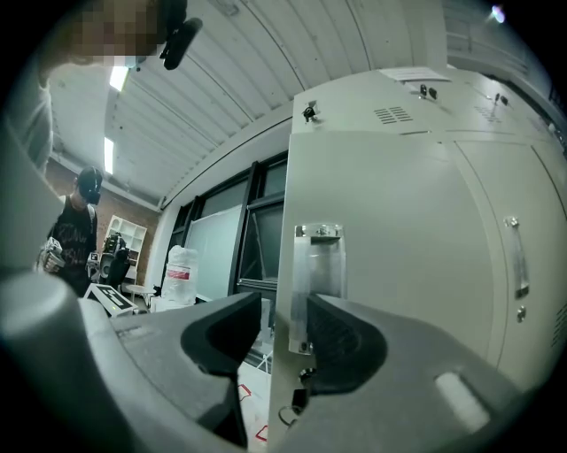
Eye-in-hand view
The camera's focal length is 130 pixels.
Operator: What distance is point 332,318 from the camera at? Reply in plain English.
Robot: The depth at point 332,318 is 68 millimetres.
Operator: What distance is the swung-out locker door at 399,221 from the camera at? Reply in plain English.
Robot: The depth at the swung-out locker door at 399,221 is 137 millimetres.
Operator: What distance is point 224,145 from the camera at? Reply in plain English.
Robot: The depth at point 224,145 is 1727 millimetres.
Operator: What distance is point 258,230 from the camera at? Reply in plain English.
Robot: The depth at point 258,230 is 1436 millimetres.
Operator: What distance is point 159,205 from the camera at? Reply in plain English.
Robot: The depth at point 159,205 is 3090 millimetres.
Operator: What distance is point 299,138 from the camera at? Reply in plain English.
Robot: The depth at point 299,138 is 291 millimetres.
